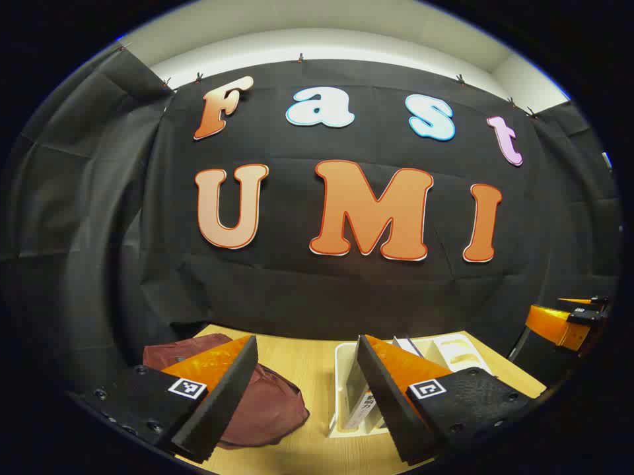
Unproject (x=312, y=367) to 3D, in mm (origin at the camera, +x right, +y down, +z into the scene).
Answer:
(-8, 465, 552)

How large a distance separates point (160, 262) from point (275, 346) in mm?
573

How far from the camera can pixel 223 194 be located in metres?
0.653

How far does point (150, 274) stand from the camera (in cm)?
61.4

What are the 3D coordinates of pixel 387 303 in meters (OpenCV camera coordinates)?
(0.236, 0.248, 0.642)

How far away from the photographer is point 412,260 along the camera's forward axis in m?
0.612

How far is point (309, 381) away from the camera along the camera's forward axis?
475 mm

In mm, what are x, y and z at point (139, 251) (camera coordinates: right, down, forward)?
(-675, 59, 593)

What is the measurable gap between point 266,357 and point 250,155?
2.522 ft

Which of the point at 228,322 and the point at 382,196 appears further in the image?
the point at 228,322

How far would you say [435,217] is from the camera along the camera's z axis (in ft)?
1.922

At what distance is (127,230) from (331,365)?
0.924m

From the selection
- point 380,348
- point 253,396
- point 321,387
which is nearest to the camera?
point 380,348

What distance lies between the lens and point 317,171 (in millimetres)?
610

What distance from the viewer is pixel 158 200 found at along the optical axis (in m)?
0.636

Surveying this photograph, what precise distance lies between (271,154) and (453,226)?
2.107 ft

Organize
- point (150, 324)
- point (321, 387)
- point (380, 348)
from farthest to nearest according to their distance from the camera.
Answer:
point (150, 324), point (321, 387), point (380, 348)

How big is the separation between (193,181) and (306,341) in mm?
795

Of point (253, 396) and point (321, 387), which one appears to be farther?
point (321, 387)

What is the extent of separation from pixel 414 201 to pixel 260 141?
538 mm

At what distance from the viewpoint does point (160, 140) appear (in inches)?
23.45

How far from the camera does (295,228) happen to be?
0.646m

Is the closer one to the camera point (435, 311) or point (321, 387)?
point (321, 387)
